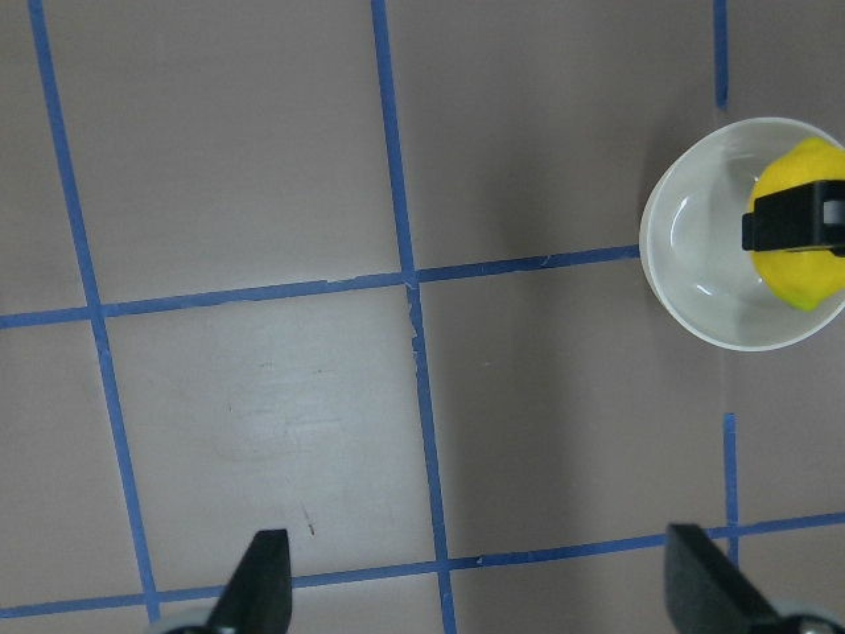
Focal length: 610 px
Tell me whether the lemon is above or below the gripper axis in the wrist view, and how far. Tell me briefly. Approximately 2.4 in up.
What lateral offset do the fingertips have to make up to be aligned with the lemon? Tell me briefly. Maybe 7.6 in right.
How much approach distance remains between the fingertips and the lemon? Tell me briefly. Roughly 7.3 in.
